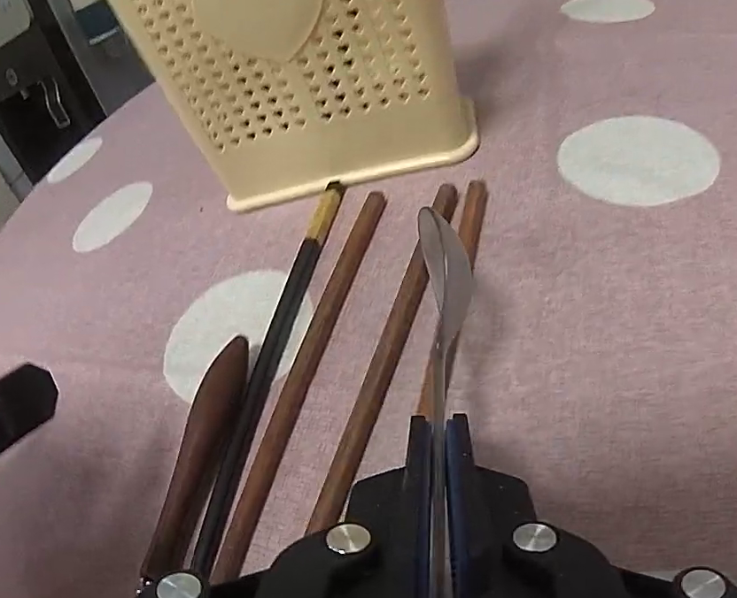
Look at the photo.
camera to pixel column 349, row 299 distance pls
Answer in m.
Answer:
About 0.207 m from the camera.
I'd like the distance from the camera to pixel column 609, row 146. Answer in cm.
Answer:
I'd say 21.8 cm.
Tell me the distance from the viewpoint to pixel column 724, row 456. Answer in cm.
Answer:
The camera is 11.7 cm from pixel column 724, row 456.
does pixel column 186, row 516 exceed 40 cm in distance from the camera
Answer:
nope
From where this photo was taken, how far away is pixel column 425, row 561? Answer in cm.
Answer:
Roughly 7.9 cm.
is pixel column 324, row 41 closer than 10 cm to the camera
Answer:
nope
